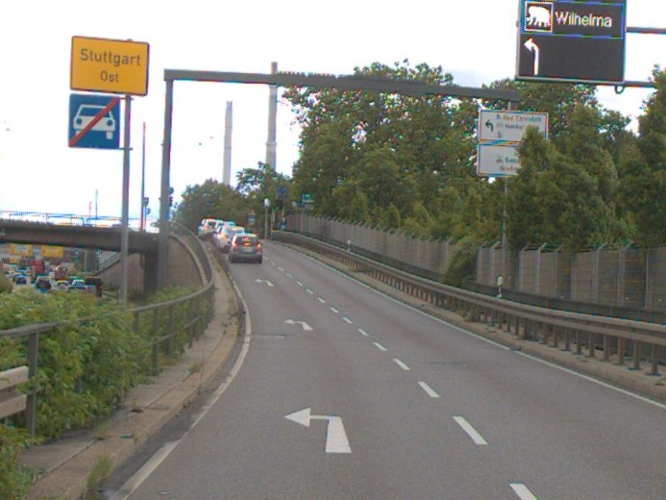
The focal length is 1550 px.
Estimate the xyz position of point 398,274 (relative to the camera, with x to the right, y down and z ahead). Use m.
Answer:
(2.82, 1.00, 66.51)

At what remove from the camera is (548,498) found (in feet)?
37.9

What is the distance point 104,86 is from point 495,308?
27.3 meters

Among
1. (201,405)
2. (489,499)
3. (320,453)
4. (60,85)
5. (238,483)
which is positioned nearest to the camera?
(489,499)

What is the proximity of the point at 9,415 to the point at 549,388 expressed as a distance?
13.6 metres

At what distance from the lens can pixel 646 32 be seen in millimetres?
34155

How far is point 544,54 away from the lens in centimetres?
3379

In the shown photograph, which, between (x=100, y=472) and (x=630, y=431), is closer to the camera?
(x=100, y=472)

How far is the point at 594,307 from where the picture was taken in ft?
111

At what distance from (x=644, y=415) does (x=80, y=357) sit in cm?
779

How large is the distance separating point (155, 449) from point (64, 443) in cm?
101

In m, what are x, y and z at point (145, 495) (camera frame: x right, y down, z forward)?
(-1.39, 1.74, 11.59)

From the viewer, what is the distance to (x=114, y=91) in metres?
18.1

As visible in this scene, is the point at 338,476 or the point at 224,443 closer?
the point at 338,476

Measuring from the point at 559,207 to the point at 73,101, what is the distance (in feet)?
69.5

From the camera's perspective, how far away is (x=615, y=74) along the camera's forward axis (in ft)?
111

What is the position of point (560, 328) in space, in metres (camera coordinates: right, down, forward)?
(5.57, 1.82, 37.76)

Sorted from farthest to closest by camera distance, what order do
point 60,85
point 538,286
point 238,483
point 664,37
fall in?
1. point 538,286
2. point 664,37
3. point 60,85
4. point 238,483

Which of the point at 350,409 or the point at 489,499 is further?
the point at 350,409

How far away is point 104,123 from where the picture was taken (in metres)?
18.1

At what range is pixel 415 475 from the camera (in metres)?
12.8

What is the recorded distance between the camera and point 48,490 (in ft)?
35.7

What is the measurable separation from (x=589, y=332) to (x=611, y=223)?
4.06 m
